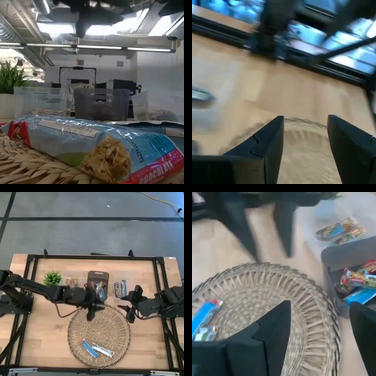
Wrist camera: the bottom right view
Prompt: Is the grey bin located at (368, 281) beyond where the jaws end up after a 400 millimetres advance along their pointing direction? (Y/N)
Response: N.

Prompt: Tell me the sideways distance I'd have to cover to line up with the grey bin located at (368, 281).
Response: Right by 12.4 centimetres.

